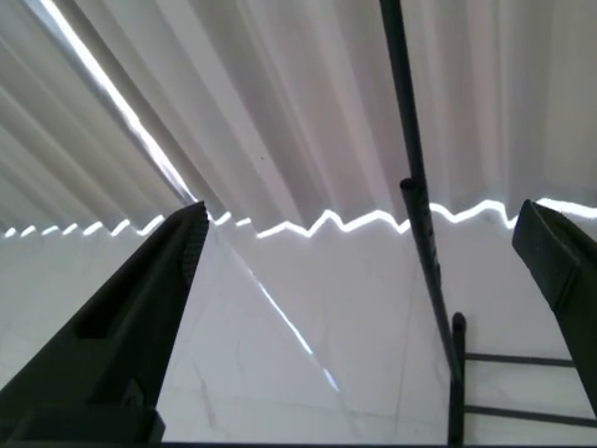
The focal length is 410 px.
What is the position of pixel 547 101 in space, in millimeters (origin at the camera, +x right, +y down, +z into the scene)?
(675, -333, 1042)

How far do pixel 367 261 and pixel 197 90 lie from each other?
77.9 centimetres

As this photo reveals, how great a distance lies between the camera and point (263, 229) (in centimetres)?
163.3

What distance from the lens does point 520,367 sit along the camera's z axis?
3.356 ft

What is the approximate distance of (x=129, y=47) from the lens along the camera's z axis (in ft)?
3.84

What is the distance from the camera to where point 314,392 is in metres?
1.17

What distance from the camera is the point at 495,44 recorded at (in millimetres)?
955

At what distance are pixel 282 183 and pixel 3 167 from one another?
120.4cm

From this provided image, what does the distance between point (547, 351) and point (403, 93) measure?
3.066 feet

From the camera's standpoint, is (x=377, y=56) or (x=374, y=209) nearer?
(x=377, y=56)

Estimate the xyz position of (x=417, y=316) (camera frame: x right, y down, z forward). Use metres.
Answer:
(0.364, 0.285, 1.217)

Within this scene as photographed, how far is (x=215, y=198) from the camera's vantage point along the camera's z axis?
1.67 metres

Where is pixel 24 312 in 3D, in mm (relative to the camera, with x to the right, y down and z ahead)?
(-1173, 382, 1801)

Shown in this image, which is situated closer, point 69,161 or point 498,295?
point 498,295

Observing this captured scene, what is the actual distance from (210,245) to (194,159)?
0.37m

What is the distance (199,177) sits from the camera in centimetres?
158.2

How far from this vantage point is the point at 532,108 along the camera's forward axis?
3.511ft

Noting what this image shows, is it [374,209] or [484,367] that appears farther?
[374,209]

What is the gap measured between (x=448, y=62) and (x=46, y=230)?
79.77 inches

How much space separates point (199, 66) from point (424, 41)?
626 mm

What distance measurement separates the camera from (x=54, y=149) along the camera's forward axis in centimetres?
159.7
